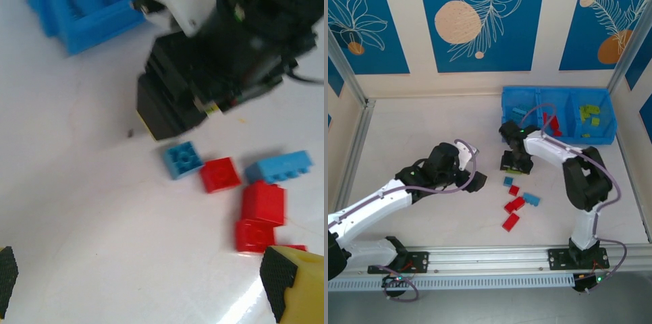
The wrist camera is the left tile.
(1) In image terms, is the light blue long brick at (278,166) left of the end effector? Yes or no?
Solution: No.
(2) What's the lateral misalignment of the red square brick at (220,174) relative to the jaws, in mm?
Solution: Right 90 mm.
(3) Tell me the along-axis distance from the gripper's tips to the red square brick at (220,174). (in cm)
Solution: 17.9 cm.
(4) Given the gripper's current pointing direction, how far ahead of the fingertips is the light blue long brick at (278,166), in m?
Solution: 0.184 m.
